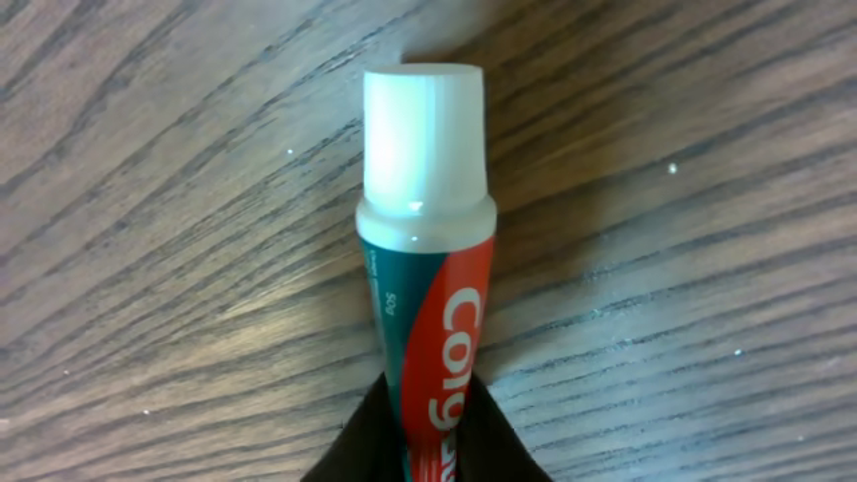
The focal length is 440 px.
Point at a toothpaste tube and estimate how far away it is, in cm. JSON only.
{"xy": [426, 209], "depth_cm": 6.2}
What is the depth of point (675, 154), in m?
0.073
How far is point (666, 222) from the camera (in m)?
0.078
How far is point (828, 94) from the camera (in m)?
0.067
